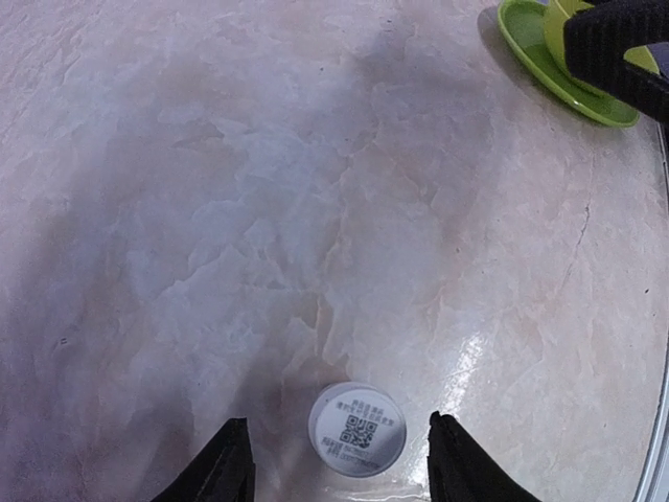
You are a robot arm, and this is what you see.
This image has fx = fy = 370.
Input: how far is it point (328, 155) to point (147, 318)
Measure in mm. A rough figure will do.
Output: 113 millimetres
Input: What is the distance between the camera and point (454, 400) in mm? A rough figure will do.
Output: 145 millimetres
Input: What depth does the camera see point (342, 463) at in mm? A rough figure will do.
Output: 87 millimetres
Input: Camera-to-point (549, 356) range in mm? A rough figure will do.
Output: 157 millimetres
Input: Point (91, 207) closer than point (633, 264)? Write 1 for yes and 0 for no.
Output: 1
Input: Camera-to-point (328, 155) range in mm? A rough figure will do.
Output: 178 millimetres
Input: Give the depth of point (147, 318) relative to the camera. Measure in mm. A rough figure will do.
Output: 139 millimetres
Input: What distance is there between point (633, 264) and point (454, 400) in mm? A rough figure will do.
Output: 159 millimetres
